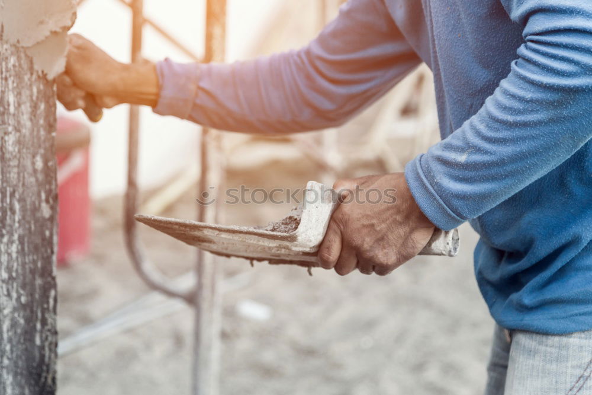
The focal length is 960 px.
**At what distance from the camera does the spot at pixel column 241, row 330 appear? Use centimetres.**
217.3cm.

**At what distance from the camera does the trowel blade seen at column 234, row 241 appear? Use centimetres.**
110.3cm.

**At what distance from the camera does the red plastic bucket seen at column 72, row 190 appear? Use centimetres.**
236.3cm.

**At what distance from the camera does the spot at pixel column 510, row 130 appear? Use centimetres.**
99.8cm.

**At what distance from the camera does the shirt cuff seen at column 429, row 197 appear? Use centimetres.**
104.2cm.

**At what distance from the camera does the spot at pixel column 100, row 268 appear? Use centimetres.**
245.3cm.

